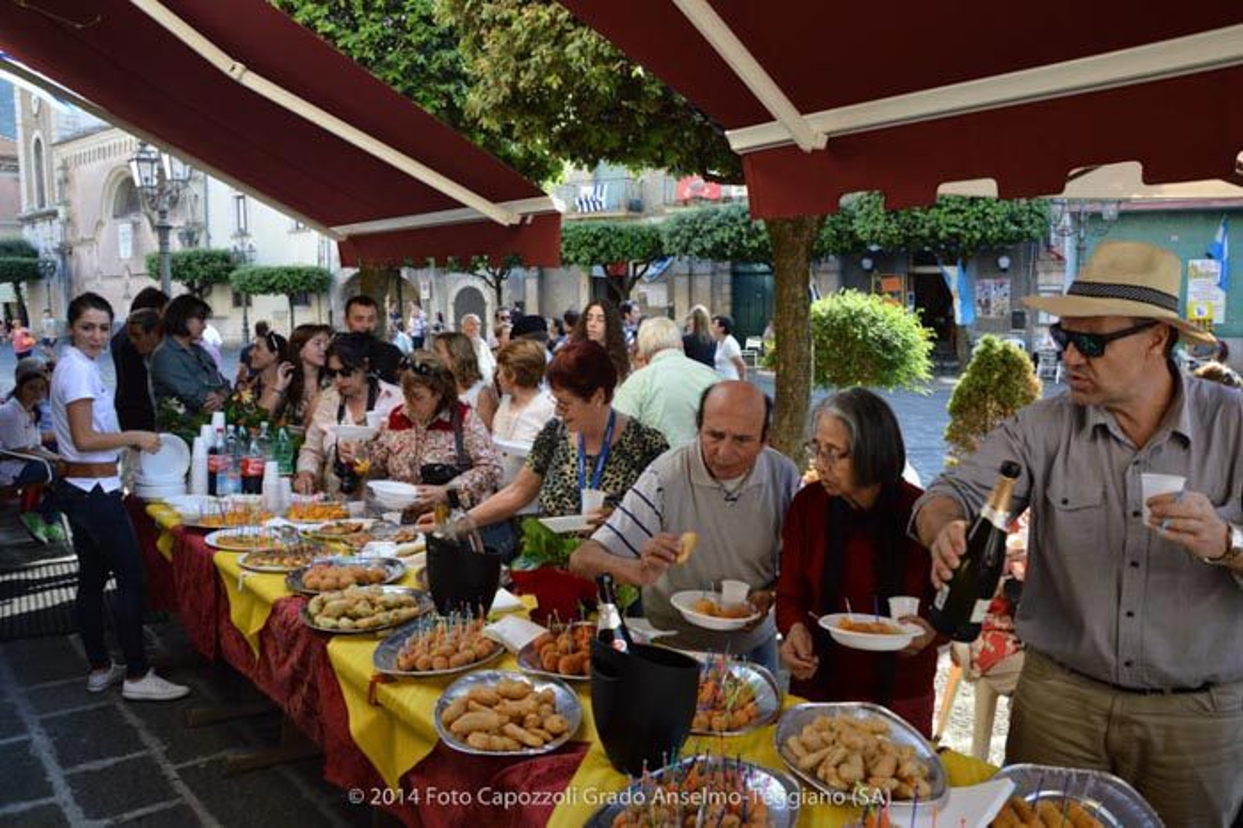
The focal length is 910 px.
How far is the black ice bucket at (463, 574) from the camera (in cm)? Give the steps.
Opposite edges: (463, 537), (463, 615)
Real size ≈ 23.4 cm
Apparent size = 615 - 537 = 78 px
Distance from the camera = focal length × real size / apparent size = 910 × 23.4 / 78 = 273.0 cm
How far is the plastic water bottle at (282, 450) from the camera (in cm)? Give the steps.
Opposite edges: (283, 425), (284, 475)
Real size ≈ 30.2 cm
Apparent size = √((284 - 283)² + (475 - 425)²) = 50 px
Distance from the camera = focal length × real size / apparent size = 910 × 30.2 / 50 = 549.6 cm
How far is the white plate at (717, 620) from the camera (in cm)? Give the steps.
Opposite edges: (673, 593), (756, 621)
Real size ≈ 23.9 cm
Apparent size = √((756 - 673)² + (621 - 593)²) = 88 px
Distance from the camera = focal length × real size / apparent size = 910 × 23.9 / 88 = 247.1 cm
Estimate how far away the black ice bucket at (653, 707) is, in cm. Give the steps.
Opposite edges: (638, 642), (638, 777)
Real size ≈ 26.8 cm
Apparent size = 777 - 642 = 135 px
Distance from the camera = focal length × real size / apparent size = 910 × 26.8 / 135 = 180.7 cm
